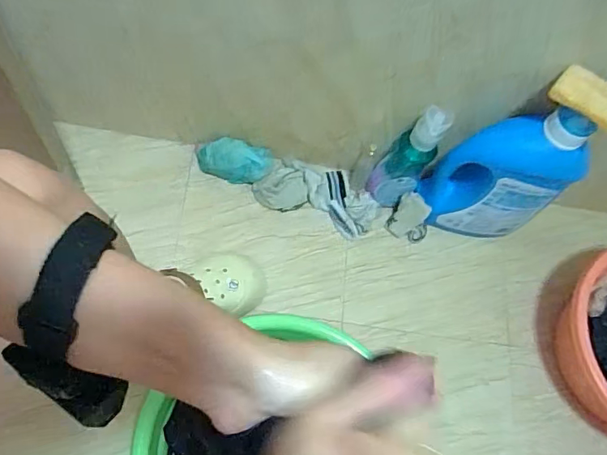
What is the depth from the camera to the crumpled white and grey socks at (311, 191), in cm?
86.2
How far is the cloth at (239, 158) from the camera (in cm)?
85.0
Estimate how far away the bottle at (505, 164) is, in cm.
75.7
